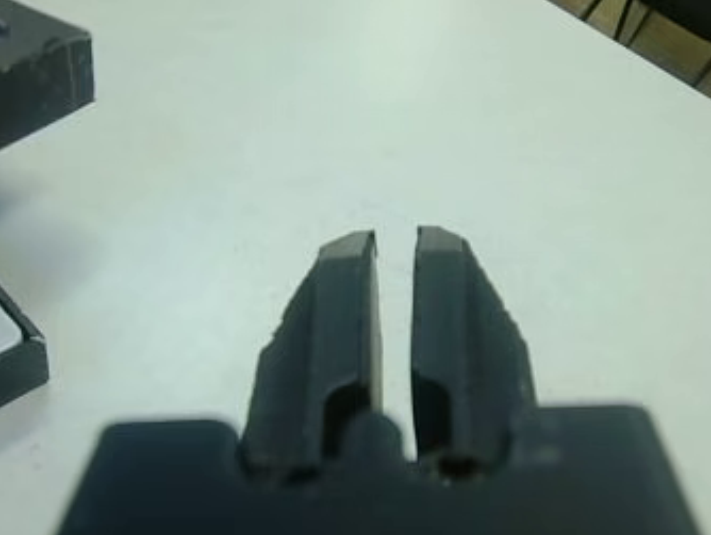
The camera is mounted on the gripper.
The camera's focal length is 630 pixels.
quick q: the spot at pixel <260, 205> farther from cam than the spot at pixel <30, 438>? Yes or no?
yes

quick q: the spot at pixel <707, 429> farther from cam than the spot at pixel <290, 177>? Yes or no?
no

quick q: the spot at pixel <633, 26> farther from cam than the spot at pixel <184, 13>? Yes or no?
yes

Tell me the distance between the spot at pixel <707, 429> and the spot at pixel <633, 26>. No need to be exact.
About 2.53 m, straight-line.

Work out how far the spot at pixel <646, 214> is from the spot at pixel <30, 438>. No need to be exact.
About 0.31 m apart.

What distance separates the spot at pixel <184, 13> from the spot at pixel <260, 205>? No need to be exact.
Roughly 0.17 m in a straight line.

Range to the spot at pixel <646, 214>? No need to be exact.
Estimated at 0.35 m.

